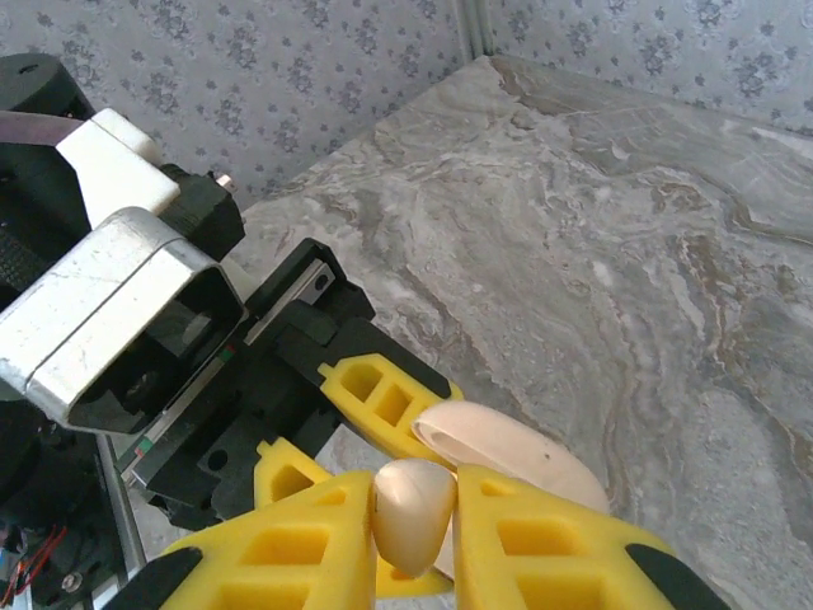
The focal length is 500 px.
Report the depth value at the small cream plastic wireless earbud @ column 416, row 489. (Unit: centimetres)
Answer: 8 centimeters
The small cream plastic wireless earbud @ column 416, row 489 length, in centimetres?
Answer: 2 centimeters
